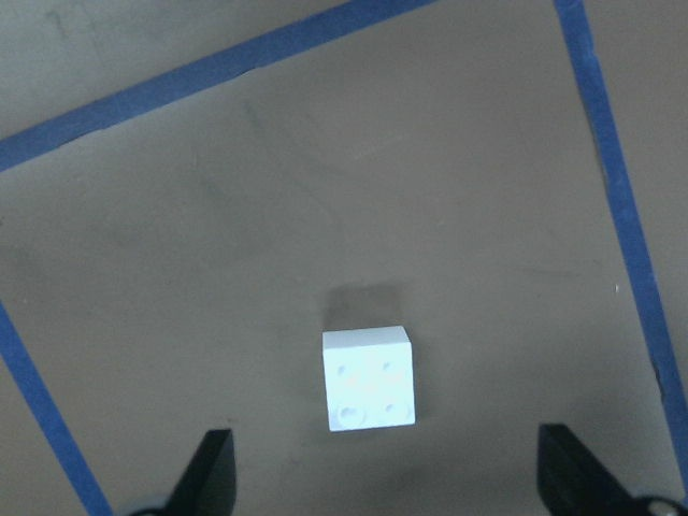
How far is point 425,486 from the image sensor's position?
0.683ft

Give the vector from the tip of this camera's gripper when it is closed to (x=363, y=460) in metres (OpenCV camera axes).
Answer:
(-0.005, 0.025, 0.045)

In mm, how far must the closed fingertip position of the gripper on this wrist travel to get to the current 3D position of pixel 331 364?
31

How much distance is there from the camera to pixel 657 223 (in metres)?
0.19

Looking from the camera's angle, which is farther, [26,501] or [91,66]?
[26,501]

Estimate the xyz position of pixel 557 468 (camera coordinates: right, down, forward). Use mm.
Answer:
(56, 56, 132)

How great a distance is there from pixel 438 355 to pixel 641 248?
0.290ft

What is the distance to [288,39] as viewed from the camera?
0.571ft

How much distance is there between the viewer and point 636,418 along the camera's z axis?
0.676 ft

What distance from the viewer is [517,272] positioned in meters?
0.19

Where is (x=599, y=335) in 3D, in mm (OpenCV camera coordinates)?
(101, 31, 199)

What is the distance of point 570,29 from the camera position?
17.7 cm

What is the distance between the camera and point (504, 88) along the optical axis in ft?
0.59

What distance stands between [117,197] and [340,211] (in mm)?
81

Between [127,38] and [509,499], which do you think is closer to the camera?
[127,38]

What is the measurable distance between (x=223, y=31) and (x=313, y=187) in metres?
0.06

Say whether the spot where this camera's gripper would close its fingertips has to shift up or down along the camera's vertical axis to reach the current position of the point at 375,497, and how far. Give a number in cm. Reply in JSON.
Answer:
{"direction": "down", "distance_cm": 4.2}

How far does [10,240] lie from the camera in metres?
0.18

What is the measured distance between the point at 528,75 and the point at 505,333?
3.82 inches

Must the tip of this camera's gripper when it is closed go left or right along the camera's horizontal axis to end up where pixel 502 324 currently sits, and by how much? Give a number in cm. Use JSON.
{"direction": "right", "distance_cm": 5.0}

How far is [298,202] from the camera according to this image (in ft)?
0.61

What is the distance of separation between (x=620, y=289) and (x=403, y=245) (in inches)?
3.45

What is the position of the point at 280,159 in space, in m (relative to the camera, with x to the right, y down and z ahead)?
(-0.024, -0.036, 0.181)

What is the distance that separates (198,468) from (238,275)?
0.08m
